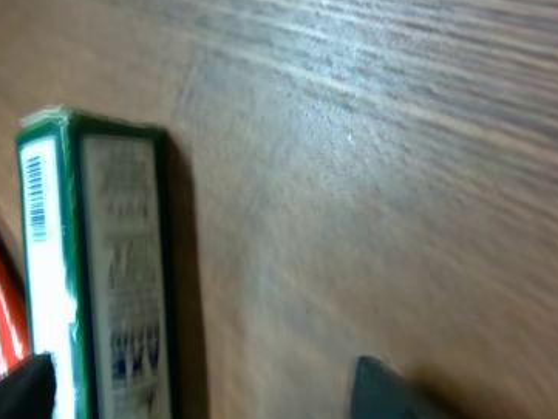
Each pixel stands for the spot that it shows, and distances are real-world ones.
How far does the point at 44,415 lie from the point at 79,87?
0.376ft

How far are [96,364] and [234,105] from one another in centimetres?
7.2

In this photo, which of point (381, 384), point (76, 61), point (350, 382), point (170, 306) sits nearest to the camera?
point (381, 384)

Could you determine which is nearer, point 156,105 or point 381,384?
point 381,384

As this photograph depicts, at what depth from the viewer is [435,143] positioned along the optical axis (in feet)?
0.337

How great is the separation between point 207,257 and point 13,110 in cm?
11.5

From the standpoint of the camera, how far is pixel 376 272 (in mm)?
109

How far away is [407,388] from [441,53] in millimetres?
63

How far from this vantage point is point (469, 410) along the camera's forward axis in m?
0.100

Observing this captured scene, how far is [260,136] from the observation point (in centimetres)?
12.4

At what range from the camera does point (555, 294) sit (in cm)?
9.3

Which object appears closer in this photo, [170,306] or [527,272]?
[527,272]

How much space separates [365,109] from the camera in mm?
110

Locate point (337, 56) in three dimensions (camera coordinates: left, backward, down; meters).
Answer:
(-0.013, -0.113, -0.034)

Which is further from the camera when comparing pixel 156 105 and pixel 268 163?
pixel 156 105

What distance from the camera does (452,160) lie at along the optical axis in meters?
0.101

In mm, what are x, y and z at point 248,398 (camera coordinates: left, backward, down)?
(8, -126, 47)

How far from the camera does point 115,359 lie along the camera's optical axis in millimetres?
120

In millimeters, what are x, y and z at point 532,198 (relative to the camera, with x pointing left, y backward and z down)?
(-43, -94, -2)

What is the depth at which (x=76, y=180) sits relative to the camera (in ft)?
0.380

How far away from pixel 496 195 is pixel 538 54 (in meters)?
0.025

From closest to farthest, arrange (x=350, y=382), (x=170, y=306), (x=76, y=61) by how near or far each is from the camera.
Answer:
(x=350, y=382)
(x=170, y=306)
(x=76, y=61)
